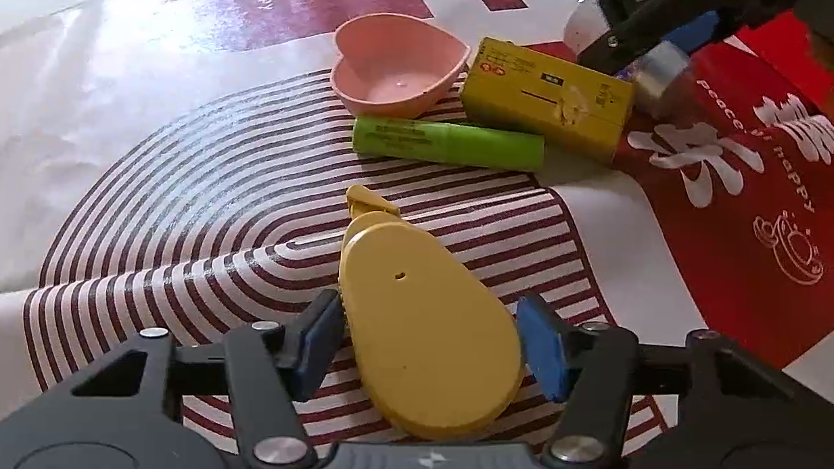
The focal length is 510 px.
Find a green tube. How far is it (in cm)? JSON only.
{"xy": [410, 140], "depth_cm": 21.0}
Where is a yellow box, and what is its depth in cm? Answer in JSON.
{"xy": [516, 88], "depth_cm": 20.9}
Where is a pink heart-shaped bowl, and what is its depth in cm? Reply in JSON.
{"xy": [400, 63], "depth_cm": 25.5}
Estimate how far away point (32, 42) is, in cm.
29.4
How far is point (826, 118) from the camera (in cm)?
25.1
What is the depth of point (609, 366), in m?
0.08
